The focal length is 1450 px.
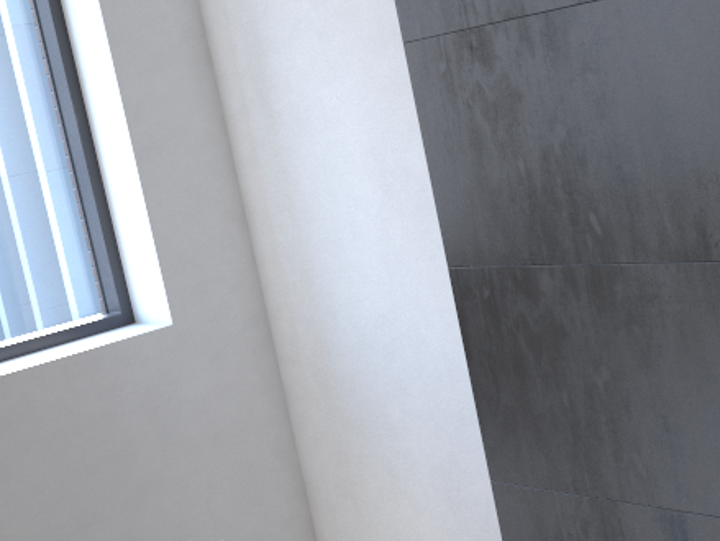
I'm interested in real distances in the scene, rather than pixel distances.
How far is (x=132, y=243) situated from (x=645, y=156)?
292cm

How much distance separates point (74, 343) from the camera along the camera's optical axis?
617 centimetres

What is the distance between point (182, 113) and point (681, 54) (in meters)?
2.91

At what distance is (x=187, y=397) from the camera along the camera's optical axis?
6159mm

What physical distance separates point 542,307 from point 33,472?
2.38 metres

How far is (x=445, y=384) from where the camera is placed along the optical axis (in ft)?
17.9

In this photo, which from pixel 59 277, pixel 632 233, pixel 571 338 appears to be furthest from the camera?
pixel 59 277

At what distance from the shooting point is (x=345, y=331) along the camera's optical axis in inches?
233

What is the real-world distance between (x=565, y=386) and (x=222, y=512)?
2.31 metres

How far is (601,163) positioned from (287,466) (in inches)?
112

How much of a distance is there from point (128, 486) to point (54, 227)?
1169 mm

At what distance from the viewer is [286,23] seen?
18.8ft

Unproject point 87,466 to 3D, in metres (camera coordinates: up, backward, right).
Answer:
(-0.78, -5.91, -1.08)

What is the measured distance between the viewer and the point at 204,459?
6.20 metres

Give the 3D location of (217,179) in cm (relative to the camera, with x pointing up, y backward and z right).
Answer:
(39, -625, -60)

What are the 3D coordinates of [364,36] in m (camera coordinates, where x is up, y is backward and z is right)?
(0.85, -5.33, 0.02)

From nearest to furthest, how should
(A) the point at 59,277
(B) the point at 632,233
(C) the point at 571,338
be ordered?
(B) the point at 632,233
(C) the point at 571,338
(A) the point at 59,277

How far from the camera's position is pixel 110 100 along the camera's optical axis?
20.0 ft

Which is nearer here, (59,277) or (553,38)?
(553,38)

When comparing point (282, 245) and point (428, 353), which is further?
point (282, 245)

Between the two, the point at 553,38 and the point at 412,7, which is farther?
the point at 412,7

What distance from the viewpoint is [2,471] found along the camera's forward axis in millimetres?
5707

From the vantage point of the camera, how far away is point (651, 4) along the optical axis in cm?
375
